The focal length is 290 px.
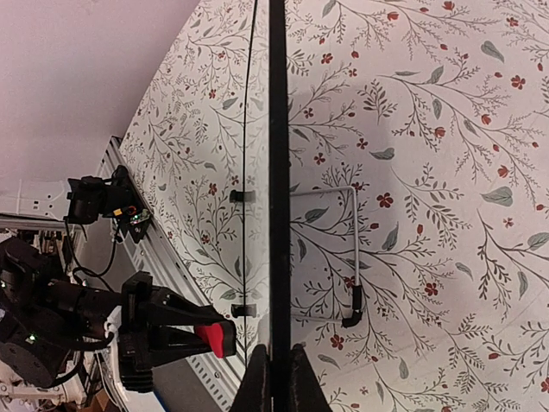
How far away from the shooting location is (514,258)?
0.695ft

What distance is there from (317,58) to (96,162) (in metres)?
0.65

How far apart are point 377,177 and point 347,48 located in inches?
6.75

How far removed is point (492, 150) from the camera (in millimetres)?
232

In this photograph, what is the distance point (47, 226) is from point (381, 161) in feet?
2.79

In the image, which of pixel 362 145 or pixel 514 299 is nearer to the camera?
pixel 514 299

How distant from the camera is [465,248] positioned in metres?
0.24

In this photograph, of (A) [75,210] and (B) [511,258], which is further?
(A) [75,210]

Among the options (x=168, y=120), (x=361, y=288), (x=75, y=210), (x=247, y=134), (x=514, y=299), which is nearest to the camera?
(x=514, y=299)

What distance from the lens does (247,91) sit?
41.6 centimetres

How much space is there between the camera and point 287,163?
0.08 m

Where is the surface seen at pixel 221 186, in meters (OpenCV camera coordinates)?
(-0.078, -0.028, 0.429)

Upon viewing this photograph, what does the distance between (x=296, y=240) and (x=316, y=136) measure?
12.7 centimetres

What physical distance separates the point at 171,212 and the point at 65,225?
480 millimetres

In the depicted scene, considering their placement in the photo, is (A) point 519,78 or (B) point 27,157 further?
(B) point 27,157

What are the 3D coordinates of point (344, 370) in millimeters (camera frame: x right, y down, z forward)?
(81, 190, 299)

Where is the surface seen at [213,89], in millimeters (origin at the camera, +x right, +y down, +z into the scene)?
(-102, -195, 461)

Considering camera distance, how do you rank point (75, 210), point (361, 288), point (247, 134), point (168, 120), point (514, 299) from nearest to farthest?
point (514, 299) < point (361, 288) < point (247, 134) < point (75, 210) < point (168, 120)

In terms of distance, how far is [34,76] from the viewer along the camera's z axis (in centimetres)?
44.6

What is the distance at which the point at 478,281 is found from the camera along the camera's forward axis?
0.758 feet

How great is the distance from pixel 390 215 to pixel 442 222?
0.181ft

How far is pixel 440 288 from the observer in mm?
253

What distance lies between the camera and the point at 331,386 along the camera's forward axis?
0.31m
